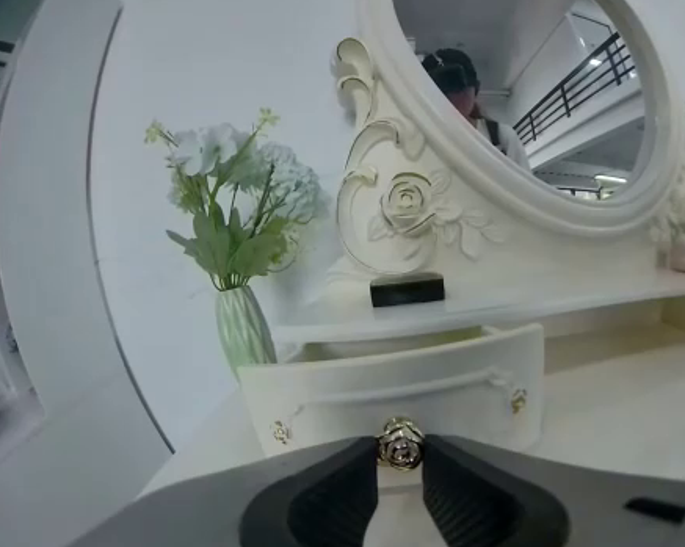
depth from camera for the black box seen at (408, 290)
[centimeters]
18.7 cm
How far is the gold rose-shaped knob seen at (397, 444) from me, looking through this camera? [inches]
3.5 in
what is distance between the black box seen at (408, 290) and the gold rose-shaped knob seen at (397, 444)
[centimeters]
12.2 cm
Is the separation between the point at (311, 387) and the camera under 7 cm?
no
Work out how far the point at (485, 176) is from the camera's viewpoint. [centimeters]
23.0 cm
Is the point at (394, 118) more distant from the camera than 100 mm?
yes
